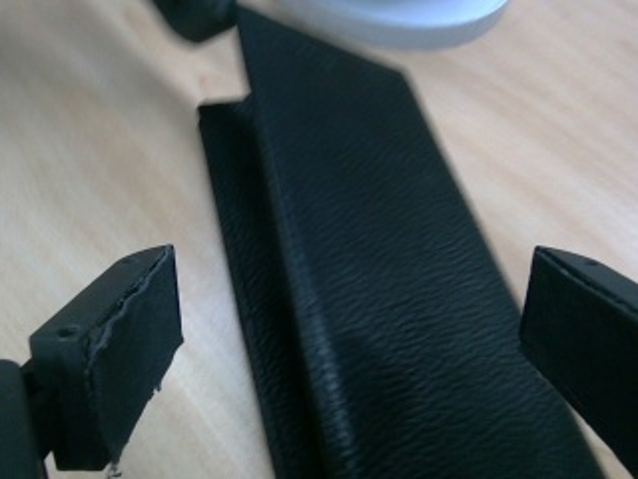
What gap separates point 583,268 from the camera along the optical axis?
80 mm

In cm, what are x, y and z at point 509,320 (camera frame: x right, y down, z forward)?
(5.8, 2.5, 13.3)

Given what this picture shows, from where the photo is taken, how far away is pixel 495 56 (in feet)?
0.784

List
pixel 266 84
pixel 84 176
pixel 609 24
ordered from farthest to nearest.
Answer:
pixel 609 24, pixel 84 176, pixel 266 84

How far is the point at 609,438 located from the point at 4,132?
20.9 centimetres

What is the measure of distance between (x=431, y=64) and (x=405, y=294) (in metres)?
0.147

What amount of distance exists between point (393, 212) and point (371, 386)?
5.7 cm

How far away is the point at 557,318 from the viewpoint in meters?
0.084

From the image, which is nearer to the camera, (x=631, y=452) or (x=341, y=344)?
(x=631, y=452)

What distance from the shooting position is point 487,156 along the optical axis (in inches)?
8.03

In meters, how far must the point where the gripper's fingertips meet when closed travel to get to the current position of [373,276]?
0.021

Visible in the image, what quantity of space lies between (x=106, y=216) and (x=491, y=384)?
0.453 ft

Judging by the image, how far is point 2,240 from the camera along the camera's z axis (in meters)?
0.146

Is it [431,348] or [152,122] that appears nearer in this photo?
[431,348]

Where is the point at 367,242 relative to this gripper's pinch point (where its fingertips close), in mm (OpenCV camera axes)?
(8, -5, 23)

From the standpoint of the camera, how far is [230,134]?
17.8 centimetres

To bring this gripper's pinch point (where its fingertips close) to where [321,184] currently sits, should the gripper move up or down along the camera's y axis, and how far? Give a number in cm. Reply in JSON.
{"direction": "up", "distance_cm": 2.4}

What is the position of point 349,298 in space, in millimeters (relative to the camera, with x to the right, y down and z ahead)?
(9, 17, 125)

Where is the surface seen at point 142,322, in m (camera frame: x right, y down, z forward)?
(-0.032, 0.015, 0.078)

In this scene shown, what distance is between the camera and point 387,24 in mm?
217

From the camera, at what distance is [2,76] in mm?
178

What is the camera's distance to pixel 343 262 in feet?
0.421

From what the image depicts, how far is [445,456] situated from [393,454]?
0.60 inches

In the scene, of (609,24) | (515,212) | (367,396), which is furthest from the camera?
(609,24)

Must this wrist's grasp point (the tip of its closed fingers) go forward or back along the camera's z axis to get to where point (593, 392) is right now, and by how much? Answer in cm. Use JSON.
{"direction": "back", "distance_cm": 3.7}

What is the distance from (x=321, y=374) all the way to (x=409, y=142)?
95 mm
